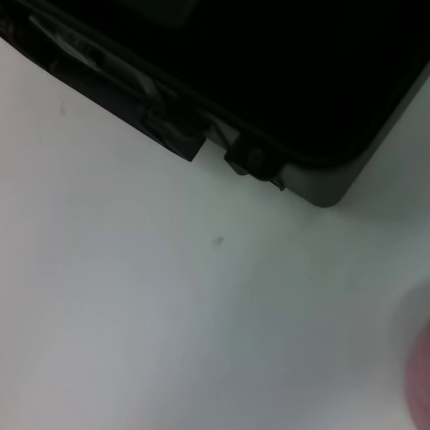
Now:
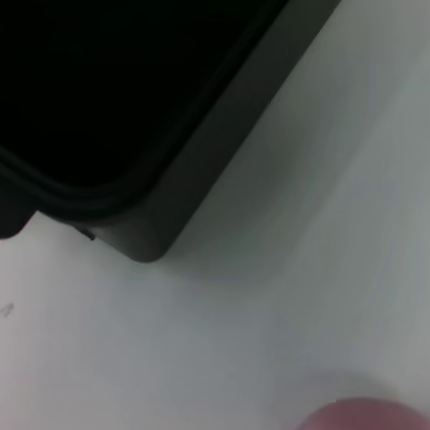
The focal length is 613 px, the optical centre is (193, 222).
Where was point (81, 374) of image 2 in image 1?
[273, 289]
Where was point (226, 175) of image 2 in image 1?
[386, 141]
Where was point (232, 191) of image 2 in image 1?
[390, 153]
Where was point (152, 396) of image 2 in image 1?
[326, 307]
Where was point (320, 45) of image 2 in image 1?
out of view
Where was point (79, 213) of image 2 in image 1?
[317, 164]
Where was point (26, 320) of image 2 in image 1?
[231, 249]
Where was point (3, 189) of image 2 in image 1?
[266, 149]
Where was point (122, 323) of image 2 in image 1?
[303, 253]
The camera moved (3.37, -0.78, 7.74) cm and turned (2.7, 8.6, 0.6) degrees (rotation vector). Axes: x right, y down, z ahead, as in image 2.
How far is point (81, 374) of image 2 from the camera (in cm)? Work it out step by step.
In image 1: (273, 289)
Lens distortion: small
Corrected for the turn = (273, 289) rotated by (-2.7, -8.6, -0.6) degrees = (182, 317)
Disparity in x = 182 - 81 = 101 px
Pixels from centre = 182 - 193 = -11 px
Depth = (focal length * move right - pixels from centre * move ahead) / disparity = (613 * 3.37 - (-11) * 7.74) / 101 = (2065.81 - (-85.14)) / 101 = 2150.95 / 101 = 21.3 cm
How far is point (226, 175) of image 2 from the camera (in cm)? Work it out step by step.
In image 1: (386, 141)
Lens distortion: small
Corrected for the turn = (386, 141) rotated by (-2.7, -8.6, -0.6) degrees = (287, 171)
Disparity in x = 287 - 226 = 61 px
Pixels from centre = 287 - 193 = 94 px
Depth = (focal length * move right - pixels from centre * move ahead) / disparity = (613 * 3.37 - 94 * 7.74) / 61 = (2065.81 - 727.56) / 61 = 1338.25 / 61 = 21.9 cm
